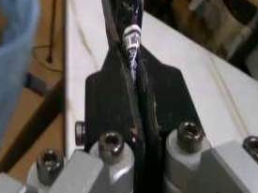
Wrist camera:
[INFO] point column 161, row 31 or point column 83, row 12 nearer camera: point column 83, row 12
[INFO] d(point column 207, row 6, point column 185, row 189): 280 centimeters
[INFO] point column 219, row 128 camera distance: 62 centimeters
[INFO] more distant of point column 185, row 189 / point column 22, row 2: point column 22, row 2
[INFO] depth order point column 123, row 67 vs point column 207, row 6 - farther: point column 207, row 6
